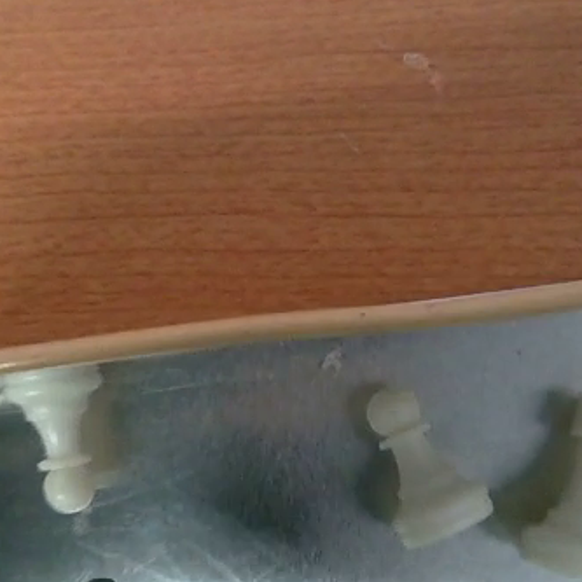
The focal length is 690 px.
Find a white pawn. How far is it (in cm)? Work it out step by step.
Location: (443, 504)
Opposite edges: (393, 390), (451, 534)
Size in the image = sqrt((451 - 393)^2 + (534 - 390)^2) = 155 px
True size ≈ 2.5 cm
Depth = focal length * true size / size in the image = 690 * 2.5 / 155 = 11.1 cm
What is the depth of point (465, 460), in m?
0.114
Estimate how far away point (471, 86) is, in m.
0.114
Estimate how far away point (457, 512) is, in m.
0.106
